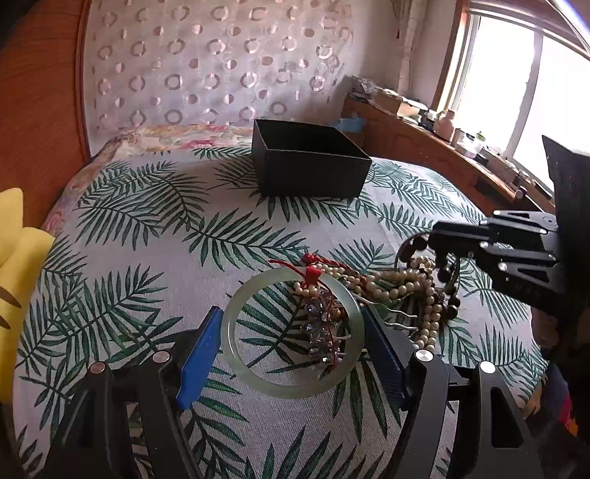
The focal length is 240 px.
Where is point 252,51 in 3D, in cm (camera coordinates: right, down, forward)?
(-34.8, -156.6, 148.3)

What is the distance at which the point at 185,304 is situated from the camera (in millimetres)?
150

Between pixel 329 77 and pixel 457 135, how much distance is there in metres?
1.25

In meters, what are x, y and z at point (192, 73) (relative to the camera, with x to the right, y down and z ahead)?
(-0.825, -1.369, 1.452)

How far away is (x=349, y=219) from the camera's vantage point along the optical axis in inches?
10.19

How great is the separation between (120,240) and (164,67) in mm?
2004

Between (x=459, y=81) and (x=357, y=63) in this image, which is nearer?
(x=459, y=81)

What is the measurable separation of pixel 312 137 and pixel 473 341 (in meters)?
0.34

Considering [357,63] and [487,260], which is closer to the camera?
[487,260]

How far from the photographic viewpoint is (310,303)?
161 millimetres

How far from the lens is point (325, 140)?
34.9 cm

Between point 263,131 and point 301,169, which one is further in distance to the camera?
point 263,131

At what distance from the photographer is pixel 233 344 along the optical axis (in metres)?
0.10

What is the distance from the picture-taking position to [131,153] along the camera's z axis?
84.9cm

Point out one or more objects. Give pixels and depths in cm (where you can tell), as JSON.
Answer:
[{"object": "wooden headboard", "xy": [35, 101]}, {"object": "yellow plush toy", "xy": [8, 255]}, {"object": "crystal bracelet", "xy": [324, 328]}, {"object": "cluttered wooden desk", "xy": [427, 148], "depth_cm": 131.9}, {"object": "open black box", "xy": [308, 171], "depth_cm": 25.1}, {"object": "pale green jade bangle", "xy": [231, 332]}]

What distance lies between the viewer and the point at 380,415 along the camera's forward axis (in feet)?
0.37

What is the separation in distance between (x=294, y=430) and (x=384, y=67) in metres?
2.66

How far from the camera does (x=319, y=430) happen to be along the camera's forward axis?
0.337 ft
